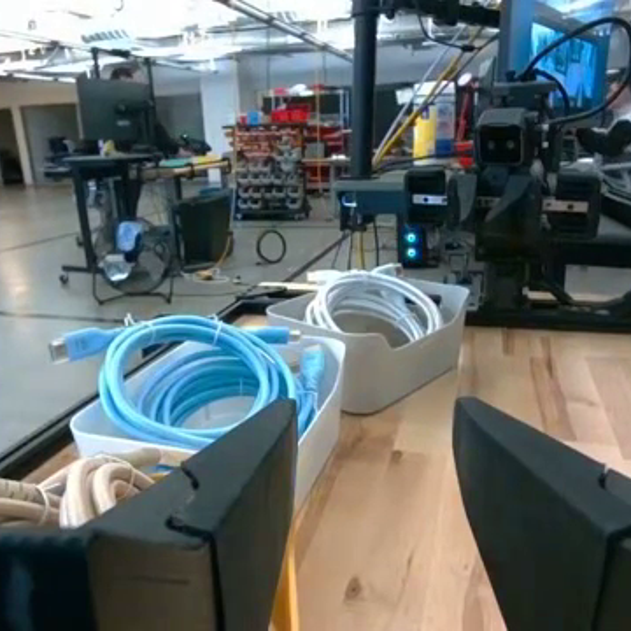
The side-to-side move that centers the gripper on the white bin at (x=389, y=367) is 1.7 inches to the right.
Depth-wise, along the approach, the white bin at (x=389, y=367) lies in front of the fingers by 10.9 inches.
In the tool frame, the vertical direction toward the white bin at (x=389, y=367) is down.
